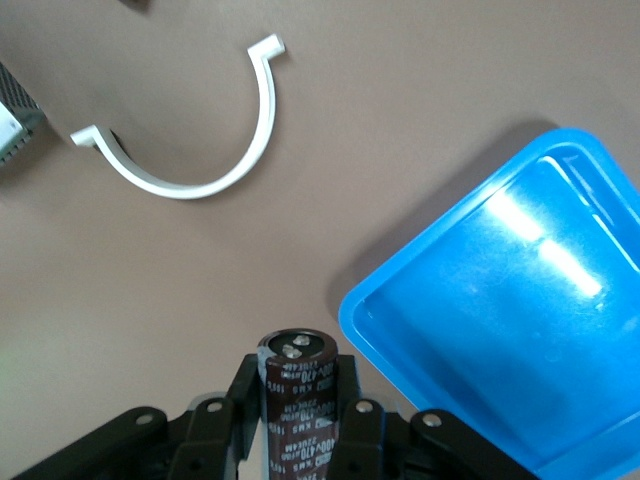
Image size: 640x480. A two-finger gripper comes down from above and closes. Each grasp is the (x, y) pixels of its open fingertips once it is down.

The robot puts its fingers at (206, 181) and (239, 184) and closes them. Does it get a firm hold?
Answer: No

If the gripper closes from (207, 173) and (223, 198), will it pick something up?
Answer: Yes

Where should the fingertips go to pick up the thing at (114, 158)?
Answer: [[215, 167], [230, 198]]

